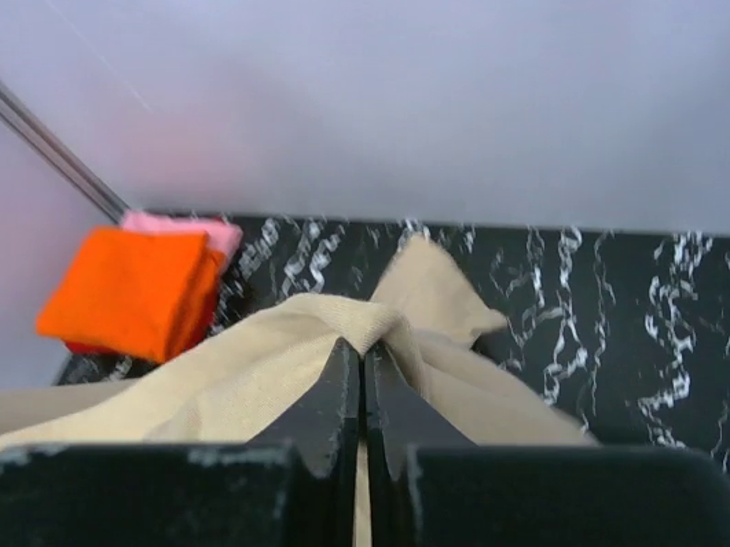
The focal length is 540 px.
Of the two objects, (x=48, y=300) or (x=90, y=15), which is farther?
(x=48, y=300)

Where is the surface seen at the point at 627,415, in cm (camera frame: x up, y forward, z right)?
(-15.5, 58.0, 28.7)

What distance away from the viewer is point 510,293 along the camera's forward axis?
2.280 feet

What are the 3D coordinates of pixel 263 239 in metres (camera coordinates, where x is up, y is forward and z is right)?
(0.053, 0.859, -0.161)

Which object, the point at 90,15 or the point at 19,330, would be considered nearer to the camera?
the point at 90,15

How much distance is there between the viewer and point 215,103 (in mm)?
675

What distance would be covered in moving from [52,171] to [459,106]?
2.155ft

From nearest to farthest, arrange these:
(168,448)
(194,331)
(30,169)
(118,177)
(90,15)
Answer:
(168,448) → (90,15) → (194,331) → (30,169) → (118,177)

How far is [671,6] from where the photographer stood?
1.435ft

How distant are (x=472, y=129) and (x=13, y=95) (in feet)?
2.10

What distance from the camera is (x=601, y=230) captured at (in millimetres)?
707

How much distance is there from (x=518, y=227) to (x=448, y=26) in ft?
1.05

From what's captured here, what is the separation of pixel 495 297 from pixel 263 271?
35.0 cm

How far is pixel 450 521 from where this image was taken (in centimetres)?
3.2

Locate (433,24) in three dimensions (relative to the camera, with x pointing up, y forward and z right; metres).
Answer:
(0.234, 0.505, 0.065)

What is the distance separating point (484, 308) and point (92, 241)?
0.60m

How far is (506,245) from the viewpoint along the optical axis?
73.3 cm

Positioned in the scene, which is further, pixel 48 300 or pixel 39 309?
pixel 39 309

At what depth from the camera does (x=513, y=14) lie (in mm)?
478

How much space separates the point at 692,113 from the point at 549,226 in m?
0.24

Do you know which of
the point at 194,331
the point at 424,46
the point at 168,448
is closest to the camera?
the point at 168,448

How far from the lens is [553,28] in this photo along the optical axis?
0.48m

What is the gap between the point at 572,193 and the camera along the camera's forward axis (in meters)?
0.66
